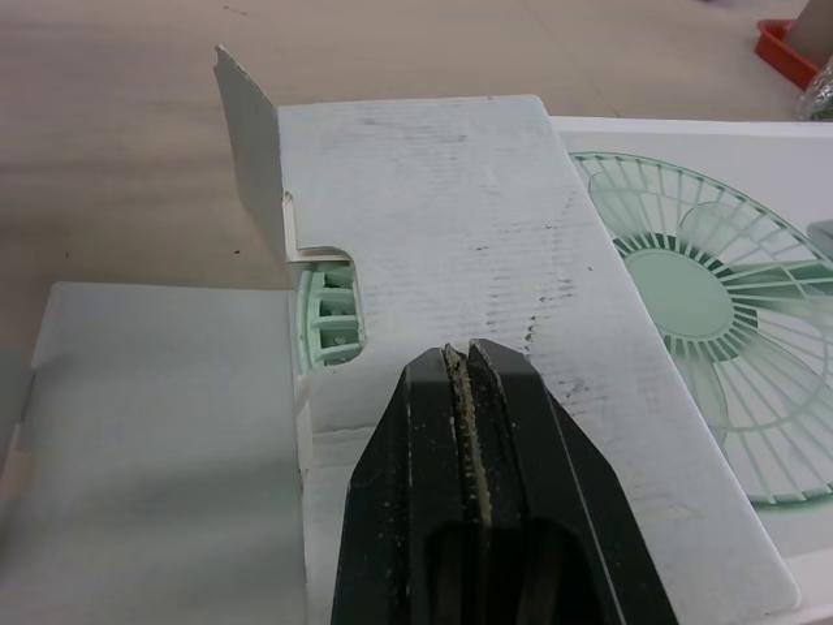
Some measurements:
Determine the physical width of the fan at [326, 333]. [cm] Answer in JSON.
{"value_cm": 1.4}
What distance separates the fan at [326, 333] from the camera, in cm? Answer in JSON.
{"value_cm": 11.1}
